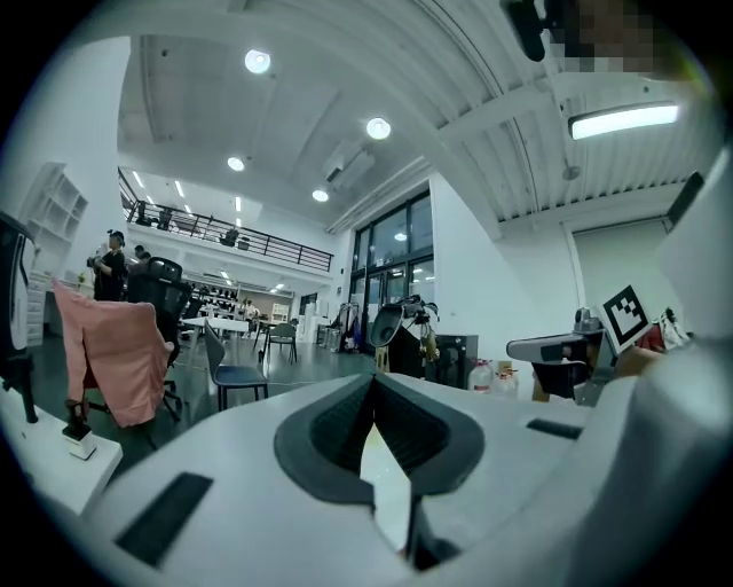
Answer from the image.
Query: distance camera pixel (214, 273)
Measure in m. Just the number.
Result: 4.74
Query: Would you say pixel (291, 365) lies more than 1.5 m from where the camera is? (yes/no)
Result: yes
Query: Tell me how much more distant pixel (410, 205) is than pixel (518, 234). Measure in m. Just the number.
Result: 2.45
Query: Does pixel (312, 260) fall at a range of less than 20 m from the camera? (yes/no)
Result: yes
